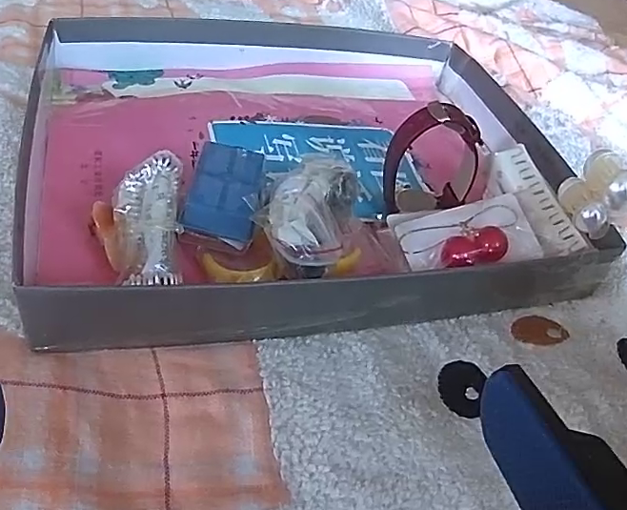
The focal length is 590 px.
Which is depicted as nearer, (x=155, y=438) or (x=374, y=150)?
(x=155, y=438)

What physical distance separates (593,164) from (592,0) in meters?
0.791

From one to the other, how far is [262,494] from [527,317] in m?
0.168

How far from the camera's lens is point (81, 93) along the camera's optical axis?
0.337m

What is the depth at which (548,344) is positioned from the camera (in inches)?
11.01

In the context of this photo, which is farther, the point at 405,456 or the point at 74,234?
the point at 74,234

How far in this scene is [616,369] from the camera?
0.276m

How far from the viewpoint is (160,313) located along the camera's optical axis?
21.2 cm

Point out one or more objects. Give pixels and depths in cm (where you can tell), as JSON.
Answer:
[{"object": "blue card", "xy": [224, 203], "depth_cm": 24.0}, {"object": "white comb clip", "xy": [536, 198], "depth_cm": 30.0}, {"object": "pearl hair clip", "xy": [608, 189], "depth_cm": 28.5}, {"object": "grey tray", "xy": [317, 308], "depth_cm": 23.8}, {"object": "yellow ring", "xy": [236, 267]}, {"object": "dark red watch", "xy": [436, 151], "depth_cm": 38.0}]

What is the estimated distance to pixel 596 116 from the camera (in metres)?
0.484

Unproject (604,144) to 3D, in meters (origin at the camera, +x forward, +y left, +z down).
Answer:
(0.459, -0.255, -0.090)

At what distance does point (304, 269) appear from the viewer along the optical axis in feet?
0.772

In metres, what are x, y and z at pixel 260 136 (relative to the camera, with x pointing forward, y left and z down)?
(0.338, 0.030, -0.069)

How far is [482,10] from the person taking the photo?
62.6 centimetres

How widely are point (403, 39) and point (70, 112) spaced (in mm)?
247

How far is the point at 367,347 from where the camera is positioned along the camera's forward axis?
10.07 inches

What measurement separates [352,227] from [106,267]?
11.6 centimetres

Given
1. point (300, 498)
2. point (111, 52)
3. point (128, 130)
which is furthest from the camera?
point (111, 52)
